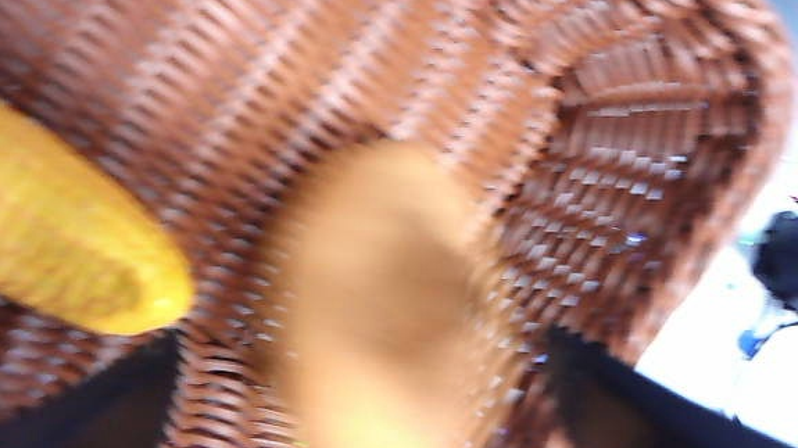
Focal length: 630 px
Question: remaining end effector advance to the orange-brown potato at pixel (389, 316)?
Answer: 5.9 centimeters.

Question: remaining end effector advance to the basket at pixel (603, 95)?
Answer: 11.8 centimeters.

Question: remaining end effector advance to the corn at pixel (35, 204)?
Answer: 3.6 centimeters.

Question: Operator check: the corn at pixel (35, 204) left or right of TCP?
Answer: Left.

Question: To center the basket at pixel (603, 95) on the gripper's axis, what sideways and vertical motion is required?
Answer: 8.7 centimeters right; 3.4 centimeters up.

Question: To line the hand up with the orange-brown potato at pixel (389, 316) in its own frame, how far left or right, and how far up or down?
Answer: 0.8 centimeters right; 2.6 centimeters down.

